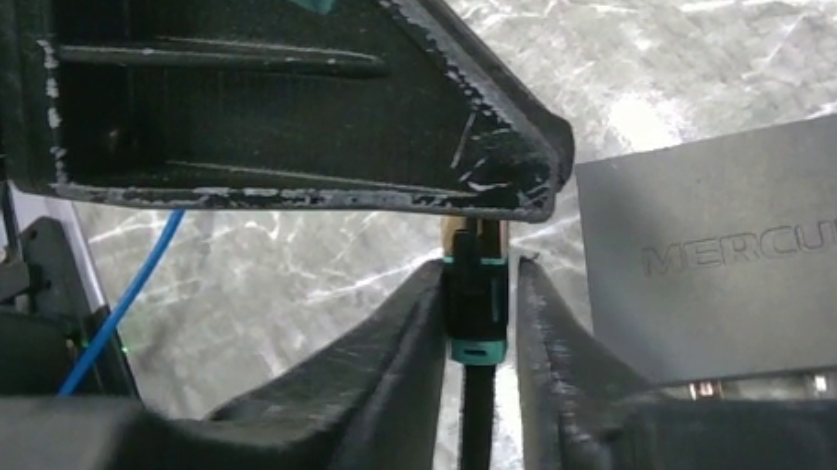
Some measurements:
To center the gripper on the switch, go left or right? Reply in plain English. right
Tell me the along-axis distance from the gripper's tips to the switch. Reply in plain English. 0.086m along the approach axis.
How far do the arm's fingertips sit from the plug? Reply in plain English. It's 0.014m.
